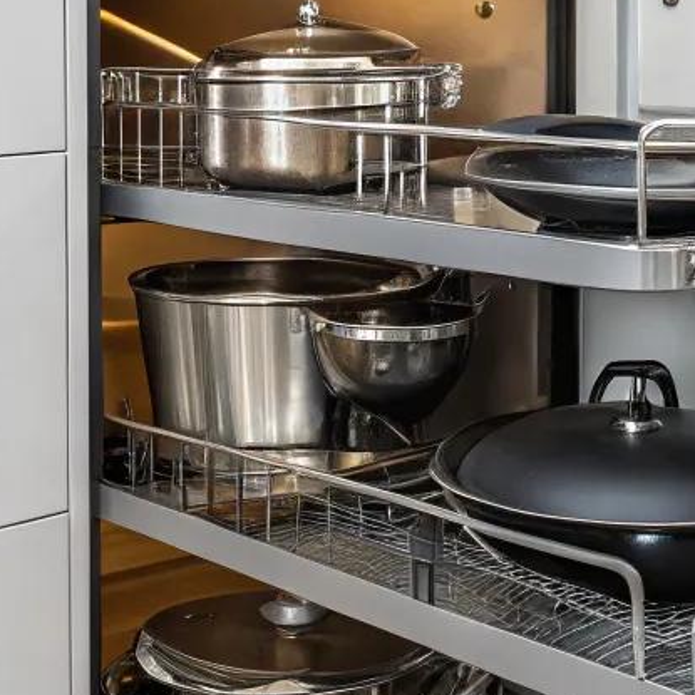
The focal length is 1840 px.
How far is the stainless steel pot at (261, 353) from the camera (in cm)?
140.3
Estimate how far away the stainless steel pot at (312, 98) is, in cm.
136.8
